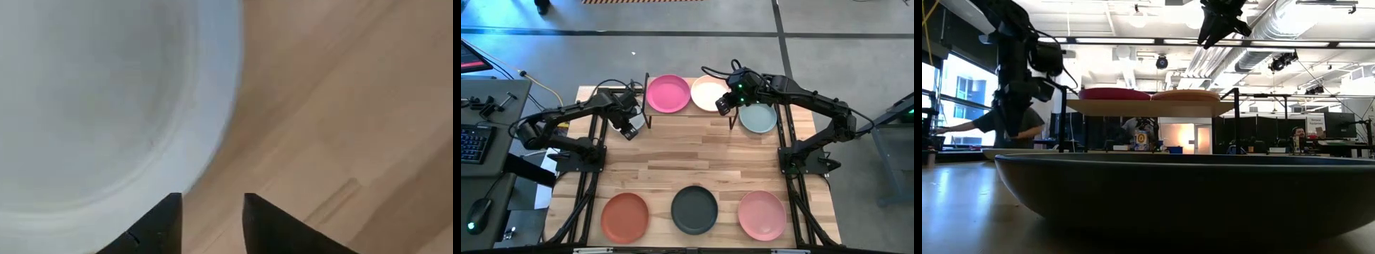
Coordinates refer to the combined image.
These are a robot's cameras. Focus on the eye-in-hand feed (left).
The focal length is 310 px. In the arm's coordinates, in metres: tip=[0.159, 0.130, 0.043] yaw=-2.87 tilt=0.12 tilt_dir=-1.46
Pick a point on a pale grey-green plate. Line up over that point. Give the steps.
Pale grey-green plate: pixel (44, 103)
Where the gripper would land: (205, 164)
Error right in the picture ≈ -0.081 m
Error up in the picture ≈ 0.033 m
Picture right, in the arm's axes = (cos(yaw), sin(yaw)) = (cos(-2.87), sin(-2.87)) = (-0.963, -0.268)
Picture up, in the arm's axes = (-sin(yaw), cos(yaw)) = (0.268, -0.963)
Move = error right × picture right + error up × picture up = -0.081 × (-0.963, -0.268) + 0.033 × (0.268, -0.963) = (0.087, -0.010) m
Goal = tip + move = (0.159, 0.130) + (0.087, -0.010) = (0.246, 0.120) m
Length of the move = √(0.087² + (-0.010)²) = 0.088 m
Lined up before moving (within 0.02 m)? 0.088 ≥ 0.02, so no
